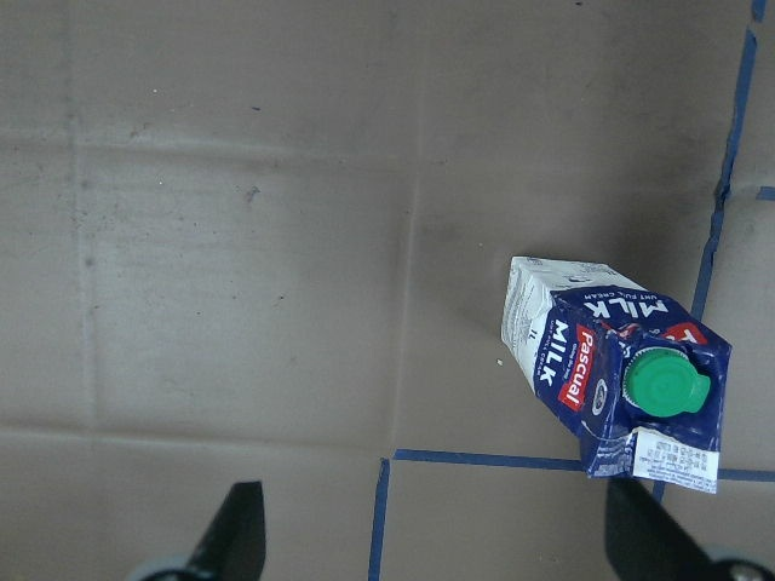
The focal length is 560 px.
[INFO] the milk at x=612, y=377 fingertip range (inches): 5
